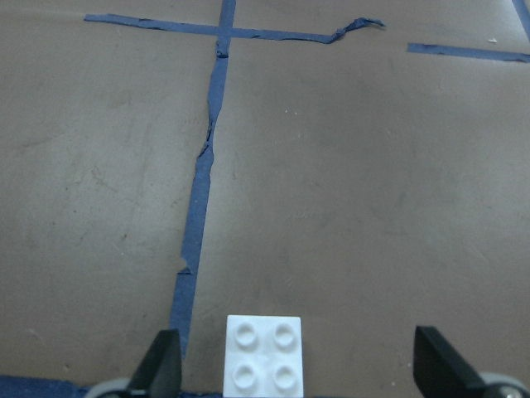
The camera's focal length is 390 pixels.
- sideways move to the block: 1.3 cm to the left.
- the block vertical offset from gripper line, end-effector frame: 0.9 cm down.
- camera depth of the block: 15.4 cm.
